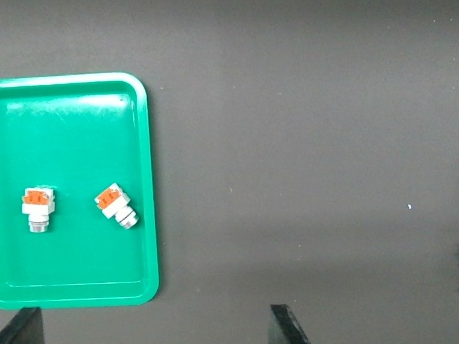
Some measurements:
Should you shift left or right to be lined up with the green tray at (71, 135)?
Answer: Left.
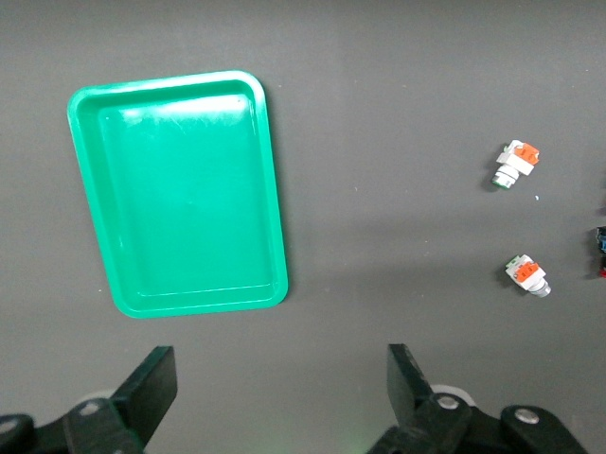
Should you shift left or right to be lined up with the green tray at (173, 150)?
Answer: Left.
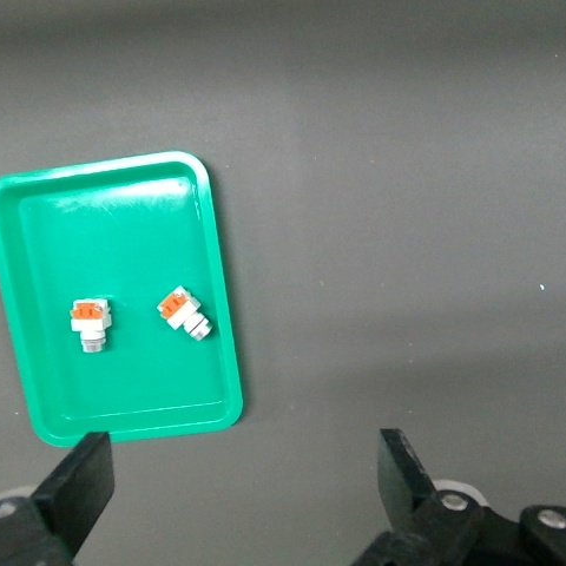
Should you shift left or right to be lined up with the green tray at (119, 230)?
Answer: Left.
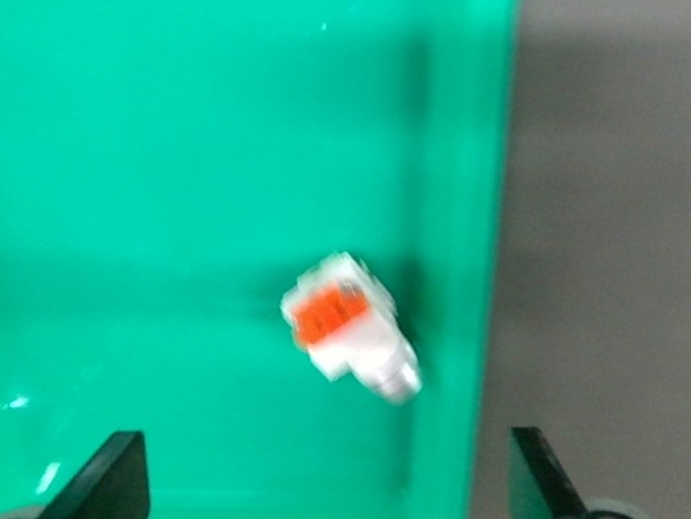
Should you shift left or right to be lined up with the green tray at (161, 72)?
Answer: Left.
